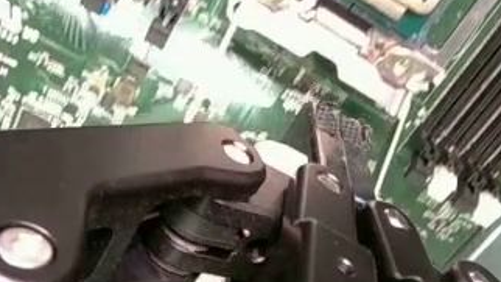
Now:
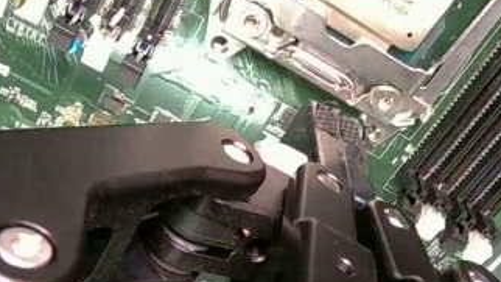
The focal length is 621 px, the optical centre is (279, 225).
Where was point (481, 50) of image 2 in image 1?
[493, 14]
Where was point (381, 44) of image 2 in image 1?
[398, 8]
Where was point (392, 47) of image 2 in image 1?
[408, 11]
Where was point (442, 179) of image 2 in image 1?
[454, 142]
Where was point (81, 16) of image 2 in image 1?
out of view
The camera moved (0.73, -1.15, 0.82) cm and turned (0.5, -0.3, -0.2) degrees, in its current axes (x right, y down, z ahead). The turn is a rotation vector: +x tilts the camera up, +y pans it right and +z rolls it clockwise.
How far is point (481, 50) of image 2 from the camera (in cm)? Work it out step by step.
Match in image 1: (493, 14)
Lens distortion: small
With the camera's turn undone = (493, 14) rotated by (-0.5, 0.3, 0.2) degrees = (497, 20)
Parallax in y = 20 - 50 = -30 px
Pixels from centre = 20 - 225 = -205 px
Depth = (focal length * move down - pixels from centre * move ahead) / parallax = (621 * (-1.15) - (-205) * 0.82) / (-30) = (-714.15 - (-168.1)) / (-30) = -546.05 / (-30) = 18.2 cm
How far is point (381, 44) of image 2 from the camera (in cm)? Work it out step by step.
Match in image 1: (398, 8)
Lens distortion: small
With the camera's turn undone = (398, 8) rotated by (-0.5, 0.3, 0.2) degrees = (402, 14)
Parallax in y = 14 - 44 = -30 px
Pixels from centre = 14 - 225 = -211 px
Depth = (focal length * move down - pixels from centre * move ahead) / parallax = (621 * (-1.15) - (-211) * 0.82) / (-30) = (-714.15 - (-173.02)) / (-30) = -541.13 / (-30) = 18.0 cm
